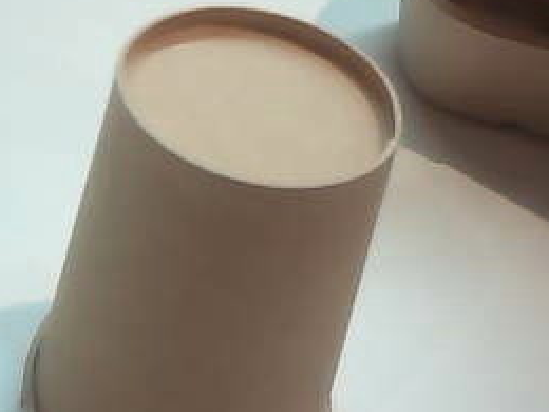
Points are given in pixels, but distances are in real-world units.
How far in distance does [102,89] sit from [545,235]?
15.1cm

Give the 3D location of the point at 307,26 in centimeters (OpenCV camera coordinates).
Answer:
(0.7, -3.6, 19.2)

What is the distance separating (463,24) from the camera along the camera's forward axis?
313 mm

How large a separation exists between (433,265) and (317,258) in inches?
5.16

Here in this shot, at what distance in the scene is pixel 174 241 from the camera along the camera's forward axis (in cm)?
16.7

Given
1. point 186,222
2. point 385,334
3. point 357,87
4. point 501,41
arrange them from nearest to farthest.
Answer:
1. point 186,222
2. point 357,87
3. point 385,334
4. point 501,41

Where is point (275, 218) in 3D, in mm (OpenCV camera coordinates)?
(0, 2, 162)

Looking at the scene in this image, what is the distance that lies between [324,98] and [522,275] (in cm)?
14.3

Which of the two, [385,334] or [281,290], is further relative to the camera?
[385,334]

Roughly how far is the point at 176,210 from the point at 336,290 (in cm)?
3.9

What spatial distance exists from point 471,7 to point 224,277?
19.7cm

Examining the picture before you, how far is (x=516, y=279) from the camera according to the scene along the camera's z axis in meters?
0.300

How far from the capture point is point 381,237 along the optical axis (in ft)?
0.984

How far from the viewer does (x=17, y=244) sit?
0.265 meters

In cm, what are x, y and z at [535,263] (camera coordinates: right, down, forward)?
(7.9, 1.7, 30.8)

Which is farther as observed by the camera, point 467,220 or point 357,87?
point 467,220

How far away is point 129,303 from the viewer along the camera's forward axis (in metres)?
0.179

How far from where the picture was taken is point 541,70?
31.8 cm

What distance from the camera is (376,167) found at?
6.63 inches

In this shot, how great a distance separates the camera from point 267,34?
7.53 inches

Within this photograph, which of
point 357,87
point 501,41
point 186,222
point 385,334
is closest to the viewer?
point 186,222

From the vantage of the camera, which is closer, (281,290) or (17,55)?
(281,290)

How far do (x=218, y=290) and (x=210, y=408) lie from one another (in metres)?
0.031
